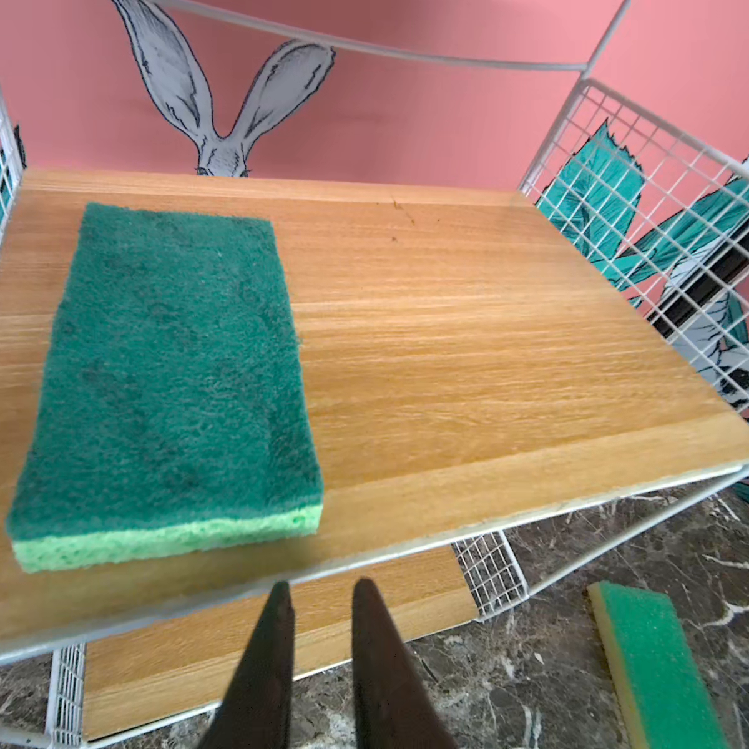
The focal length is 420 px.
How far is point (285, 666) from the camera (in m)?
0.070
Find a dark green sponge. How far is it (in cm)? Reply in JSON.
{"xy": [173, 370], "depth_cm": 11.6}
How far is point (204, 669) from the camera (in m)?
0.283
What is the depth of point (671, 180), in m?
0.491
